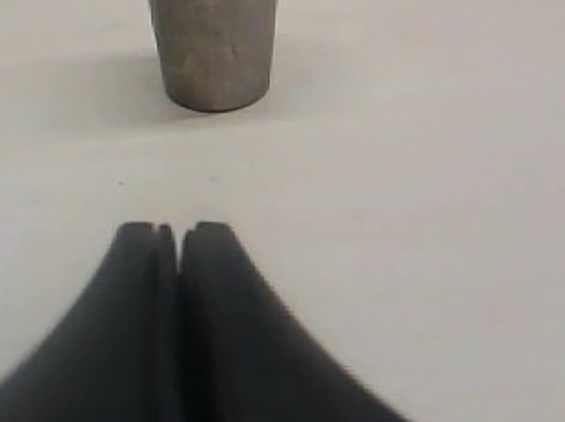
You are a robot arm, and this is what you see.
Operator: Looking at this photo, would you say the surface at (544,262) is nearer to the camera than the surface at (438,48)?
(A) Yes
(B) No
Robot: A
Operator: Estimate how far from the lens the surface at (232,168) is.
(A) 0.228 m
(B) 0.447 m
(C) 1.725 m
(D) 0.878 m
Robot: B
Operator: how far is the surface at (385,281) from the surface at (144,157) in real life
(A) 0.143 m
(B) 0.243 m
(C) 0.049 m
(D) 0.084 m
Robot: A
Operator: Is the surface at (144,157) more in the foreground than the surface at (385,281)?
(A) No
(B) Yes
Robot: A
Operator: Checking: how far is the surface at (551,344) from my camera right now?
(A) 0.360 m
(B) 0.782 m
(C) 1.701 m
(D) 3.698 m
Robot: A
